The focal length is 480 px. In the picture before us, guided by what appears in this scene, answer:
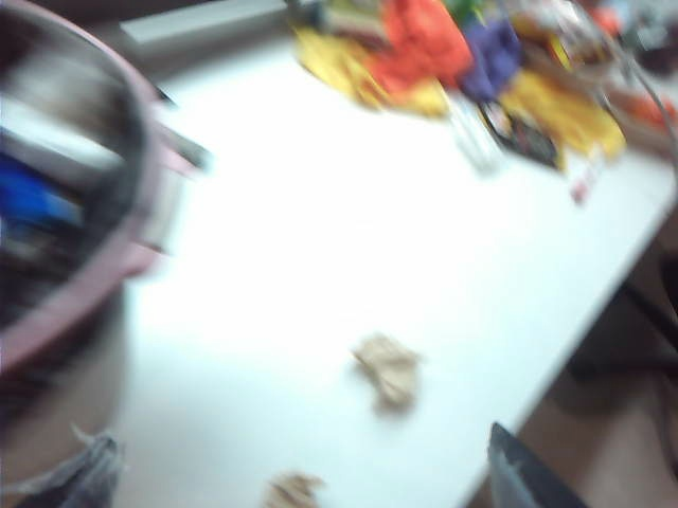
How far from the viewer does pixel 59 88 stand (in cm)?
23.1

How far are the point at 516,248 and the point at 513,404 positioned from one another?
21.7cm

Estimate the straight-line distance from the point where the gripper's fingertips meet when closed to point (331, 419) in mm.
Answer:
361

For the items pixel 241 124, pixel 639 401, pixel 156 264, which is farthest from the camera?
pixel 639 401

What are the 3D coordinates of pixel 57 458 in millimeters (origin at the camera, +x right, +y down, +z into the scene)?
(-204, 143, 339)

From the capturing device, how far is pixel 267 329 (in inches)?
18.47

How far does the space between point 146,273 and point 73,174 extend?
0.066m

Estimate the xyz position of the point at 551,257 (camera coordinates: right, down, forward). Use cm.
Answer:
(27.0, 0.3, 64.1)

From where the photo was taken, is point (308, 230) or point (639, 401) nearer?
point (308, 230)

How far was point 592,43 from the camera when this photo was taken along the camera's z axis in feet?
2.455

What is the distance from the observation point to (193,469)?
0.384 m

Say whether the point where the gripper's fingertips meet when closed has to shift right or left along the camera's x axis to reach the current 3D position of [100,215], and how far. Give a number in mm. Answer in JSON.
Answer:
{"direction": "left", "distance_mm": 93}

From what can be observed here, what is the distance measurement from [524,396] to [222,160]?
1.418ft

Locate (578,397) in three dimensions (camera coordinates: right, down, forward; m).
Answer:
(0.651, 0.401, 1.364)

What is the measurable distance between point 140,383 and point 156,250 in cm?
25.2

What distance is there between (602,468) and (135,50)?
4.594ft

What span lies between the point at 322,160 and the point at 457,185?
7.59 inches

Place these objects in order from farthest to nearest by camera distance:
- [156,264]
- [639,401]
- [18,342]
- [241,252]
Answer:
[639,401], [241,252], [156,264], [18,342]

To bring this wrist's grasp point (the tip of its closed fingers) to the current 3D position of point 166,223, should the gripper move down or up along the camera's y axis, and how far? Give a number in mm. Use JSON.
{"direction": "up", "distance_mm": 52}

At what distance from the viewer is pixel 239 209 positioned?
0.543 metres

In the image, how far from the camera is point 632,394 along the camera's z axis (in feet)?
4.680

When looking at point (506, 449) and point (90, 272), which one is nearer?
point (506, 449)

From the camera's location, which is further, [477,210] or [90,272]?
[477,210]

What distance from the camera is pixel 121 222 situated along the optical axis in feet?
0.647

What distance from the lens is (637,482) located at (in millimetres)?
1268

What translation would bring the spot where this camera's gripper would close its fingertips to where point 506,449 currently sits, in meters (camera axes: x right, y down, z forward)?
(0.040, -0.001, -0.002)

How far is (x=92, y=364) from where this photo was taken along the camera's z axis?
10.75 inches
